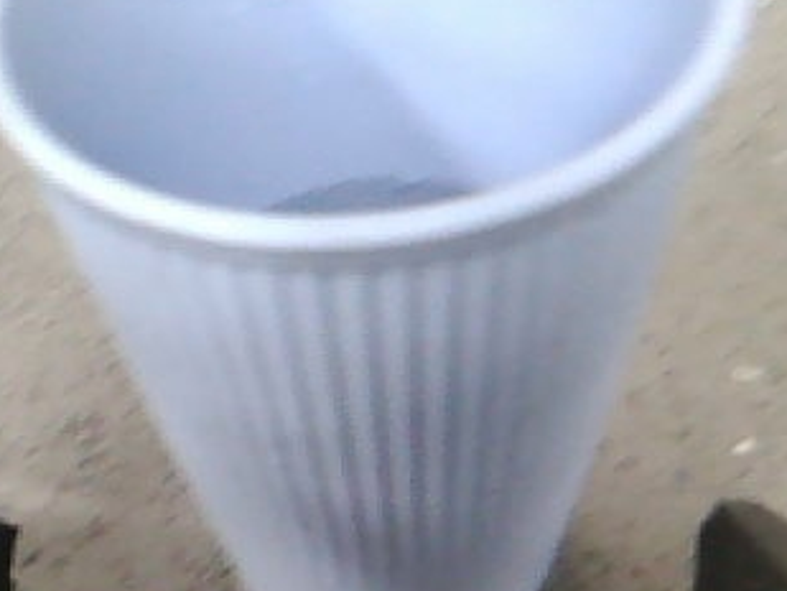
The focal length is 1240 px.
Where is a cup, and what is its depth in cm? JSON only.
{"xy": [352, 70], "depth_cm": 17.5}
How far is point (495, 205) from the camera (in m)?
0.109
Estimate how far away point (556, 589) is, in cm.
20.0
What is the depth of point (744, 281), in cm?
24.3
